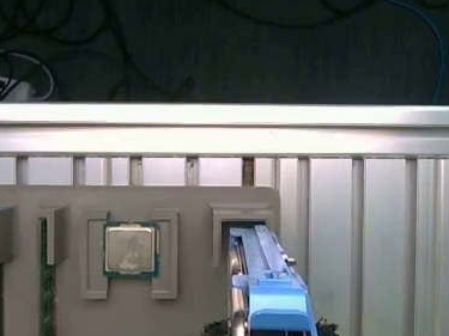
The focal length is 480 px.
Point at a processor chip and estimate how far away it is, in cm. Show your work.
Position in the image: (129, 243)
Edges: (104, 249), (157, 249)
Span in the image = 157 − 104 = 53 px
Actual span ≈ 3.5 cm
Depth = focal length × actual span / span in the image = 480 × 3.5 / 53 = 31.7 cm
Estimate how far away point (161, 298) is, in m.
0.316
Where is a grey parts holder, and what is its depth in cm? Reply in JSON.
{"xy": [66, 328], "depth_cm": 32.3}
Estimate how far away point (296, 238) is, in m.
0.339
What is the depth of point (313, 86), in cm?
116.5
